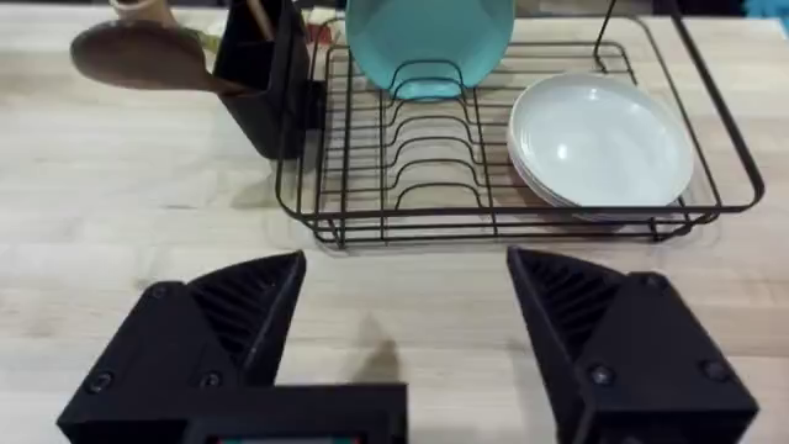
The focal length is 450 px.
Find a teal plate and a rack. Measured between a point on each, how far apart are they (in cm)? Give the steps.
Teal plate: pixel (425, 38), depth ≈ 50.5 cm
Rack: pixel (493, 185), depth ≈ 47.6 cm
Difference in the image plane ≈ 18.0 cm
Depth difference = 50.5 - 47.6 = 2.9 cm
Distance = √(difference in the image plane² + depth difference²) = √(18.0² + 2.9²) = 18.2 cm
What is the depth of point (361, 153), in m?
0.499
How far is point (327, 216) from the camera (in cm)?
35.6
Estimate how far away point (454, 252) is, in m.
0.443
